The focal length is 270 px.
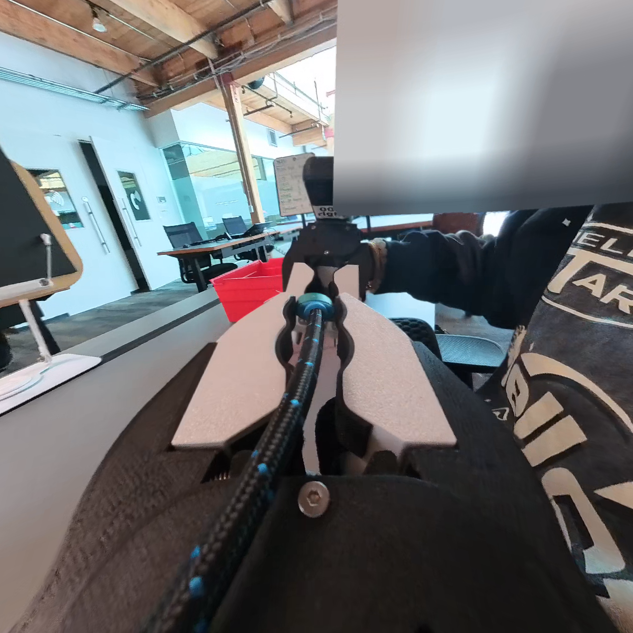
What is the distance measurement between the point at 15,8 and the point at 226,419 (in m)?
5.489

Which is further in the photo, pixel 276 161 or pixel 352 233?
pixel 276 161

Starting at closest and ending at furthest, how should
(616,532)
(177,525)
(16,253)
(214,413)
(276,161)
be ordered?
(177,525) → (214,413) → (616,532) → (16,253) → (276,161)

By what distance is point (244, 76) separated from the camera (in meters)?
3.985

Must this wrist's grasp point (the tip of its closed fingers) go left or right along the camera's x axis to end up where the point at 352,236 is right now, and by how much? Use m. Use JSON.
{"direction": "right", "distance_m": 0.042}

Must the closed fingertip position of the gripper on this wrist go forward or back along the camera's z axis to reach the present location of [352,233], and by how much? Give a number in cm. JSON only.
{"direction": "forward", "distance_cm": 16.1}

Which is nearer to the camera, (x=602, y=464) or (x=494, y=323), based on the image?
(x=602, y=464)

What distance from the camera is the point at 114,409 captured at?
35.3 centimetres

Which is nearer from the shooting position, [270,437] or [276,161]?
[270,437]

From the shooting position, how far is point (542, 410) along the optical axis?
18.3 cm

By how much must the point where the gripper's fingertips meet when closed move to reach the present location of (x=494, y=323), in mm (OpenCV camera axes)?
(259, 20, 242)

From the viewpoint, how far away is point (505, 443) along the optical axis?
6.2cm

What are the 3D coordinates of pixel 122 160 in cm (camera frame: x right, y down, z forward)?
(-324.0, -260.7, 443.5)

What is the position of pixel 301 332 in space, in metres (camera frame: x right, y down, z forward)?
(-0.014, 0.016, 0.256)

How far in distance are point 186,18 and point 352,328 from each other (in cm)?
529.6

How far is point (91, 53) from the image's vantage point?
11.706 feet

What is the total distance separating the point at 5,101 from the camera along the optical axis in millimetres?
3272

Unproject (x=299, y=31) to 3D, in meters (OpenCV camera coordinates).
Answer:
(-0.219, -3.677, 3.423)

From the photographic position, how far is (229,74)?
4055 millimetres

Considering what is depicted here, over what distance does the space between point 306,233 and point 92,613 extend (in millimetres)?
309

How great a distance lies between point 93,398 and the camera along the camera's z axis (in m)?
0.388

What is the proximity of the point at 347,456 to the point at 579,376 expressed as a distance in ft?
0.572

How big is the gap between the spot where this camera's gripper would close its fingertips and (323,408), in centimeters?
18.7

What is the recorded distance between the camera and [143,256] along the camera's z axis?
4.679 metres

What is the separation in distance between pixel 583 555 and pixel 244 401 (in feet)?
0.551

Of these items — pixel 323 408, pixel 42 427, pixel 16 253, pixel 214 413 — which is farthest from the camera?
pixel 16 253

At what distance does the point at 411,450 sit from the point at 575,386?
6.79 inches
